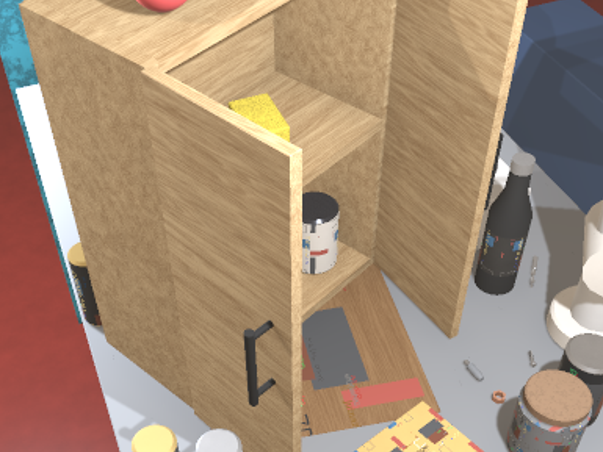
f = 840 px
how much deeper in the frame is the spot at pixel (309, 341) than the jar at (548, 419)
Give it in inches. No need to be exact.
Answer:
About 9in
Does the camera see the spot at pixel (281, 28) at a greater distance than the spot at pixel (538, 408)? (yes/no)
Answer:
Yes
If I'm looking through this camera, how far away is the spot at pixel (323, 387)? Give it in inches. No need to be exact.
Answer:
About 46in
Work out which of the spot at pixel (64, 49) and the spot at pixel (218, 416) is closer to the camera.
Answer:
The spot at pixel (64, 49)
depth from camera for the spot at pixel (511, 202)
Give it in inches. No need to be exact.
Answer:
About 47in
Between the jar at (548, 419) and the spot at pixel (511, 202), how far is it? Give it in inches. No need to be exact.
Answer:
About 13in
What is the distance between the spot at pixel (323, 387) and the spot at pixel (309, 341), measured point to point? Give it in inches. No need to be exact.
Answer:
About 3in
